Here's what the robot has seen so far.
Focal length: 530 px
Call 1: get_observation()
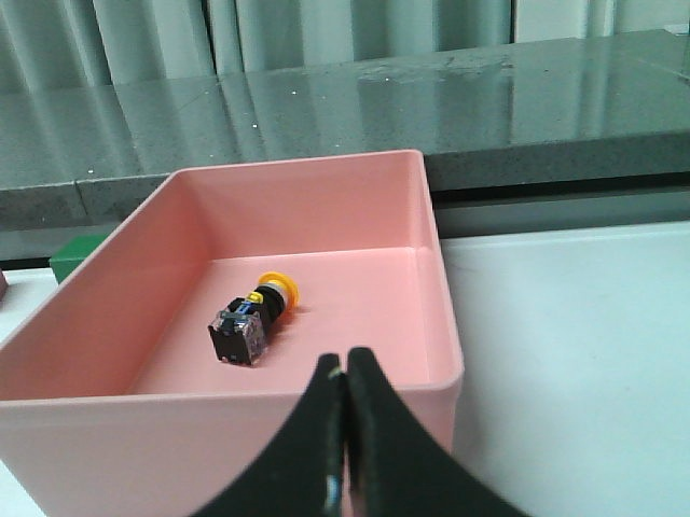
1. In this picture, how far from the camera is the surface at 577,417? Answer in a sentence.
Relative to the camera, the surface at 577,417 sits at a depth of 32.4 cm.
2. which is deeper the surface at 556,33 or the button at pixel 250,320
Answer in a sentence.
When the surface at 556,33 and the button at pixel 250,320 are compared by camera distance, the farther is the surface at 556,33.
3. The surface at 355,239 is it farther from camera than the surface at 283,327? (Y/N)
Y
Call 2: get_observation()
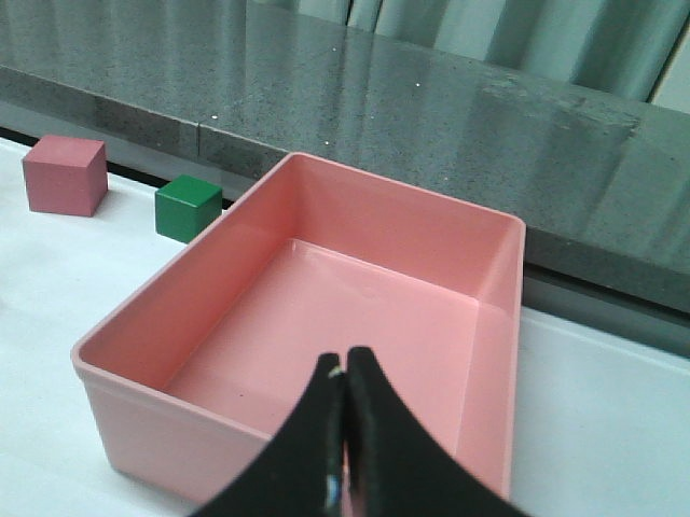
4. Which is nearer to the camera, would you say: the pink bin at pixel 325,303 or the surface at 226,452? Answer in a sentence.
Between the pink bin at pixel 325,303 and the surface at 226,452, the one closer to the camera is the surface at 226,452.
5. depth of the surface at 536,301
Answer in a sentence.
The z-distance from the camera to the surface at 536,301 is 55.7 cm.
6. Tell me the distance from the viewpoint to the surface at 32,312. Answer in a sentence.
The estimated depth of the surface at 32,312 from the camera is 43.9 cm.
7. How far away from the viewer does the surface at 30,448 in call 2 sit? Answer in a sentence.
As far as I can tell, the surface at 30,448 in call 2 is 34.2 cm from the camera.
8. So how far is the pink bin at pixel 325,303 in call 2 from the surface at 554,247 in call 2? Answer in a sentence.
The segment joining the pink bin at pixel 325,303 in call 2 and the surface at 554,247 in call 2 has a length of 22.6 cm.
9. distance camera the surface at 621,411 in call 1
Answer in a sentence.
The distance between the lens and the surface at 621,411 in call 1 is 32.4 cm.
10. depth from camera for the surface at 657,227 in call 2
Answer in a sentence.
The scene depth at the surface at 657,227 in call 2 is 55.9 cm.
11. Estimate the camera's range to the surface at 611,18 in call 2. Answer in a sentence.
Relative to the camera, the surface at 611,18 in call 2 sits at a depth of 98.6 cm.
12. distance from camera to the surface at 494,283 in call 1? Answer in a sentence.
Relative to the camera, the surface at 494,283 in call 1 sits at a depth of 46.4 cm.
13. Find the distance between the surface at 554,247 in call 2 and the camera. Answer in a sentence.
The camera is separated from the surface at 554,247 in call 2 by 51.2 cm.
